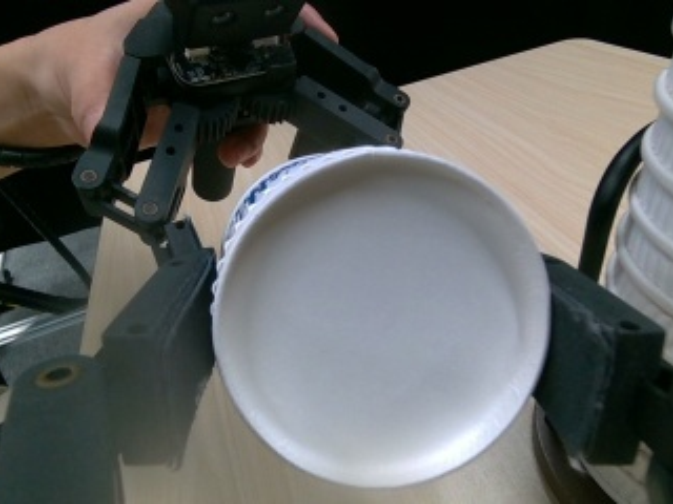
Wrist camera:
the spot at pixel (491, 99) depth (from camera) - 0.485m
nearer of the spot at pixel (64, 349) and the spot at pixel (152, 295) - The spot at pixel (152, 295)
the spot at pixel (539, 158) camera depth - 0.381m
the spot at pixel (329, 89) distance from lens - 0.196m
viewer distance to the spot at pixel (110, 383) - 0.065m
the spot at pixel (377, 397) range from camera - 0.080m
